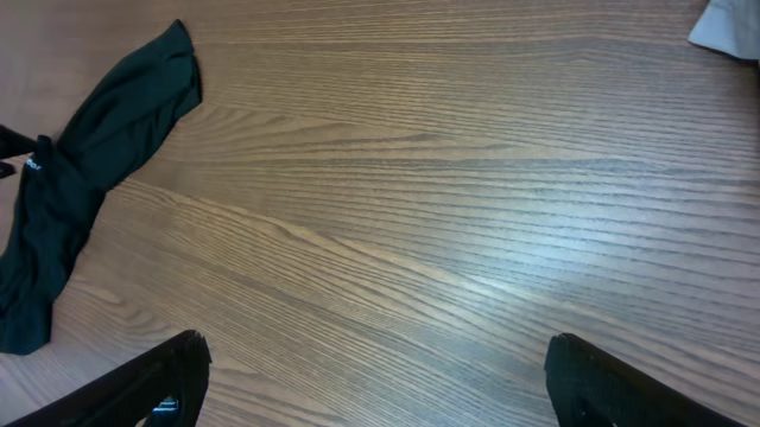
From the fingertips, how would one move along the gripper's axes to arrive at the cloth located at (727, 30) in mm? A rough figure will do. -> 250 to the right / 76 up / 233 forward
